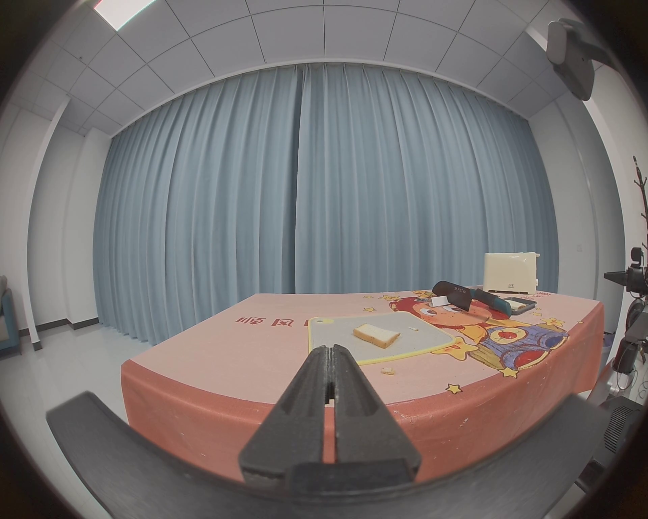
The distance from the camera to the spot at (463, 198) comes out to 116 centimeters.
Judging by eye, the spot at (351, 191) is 119 centimeters from the camera.
The depth at the spot at (296, 335) is 32 centimeters.
The range from the camera to the spot at (278, 179) is 120 centimeters.
Along the camera's viewing axis, the spot at (285, 136) is 119 centimeters out.
The distance from the camera to the spot at (406, 232) comes out to 117 centimeters.
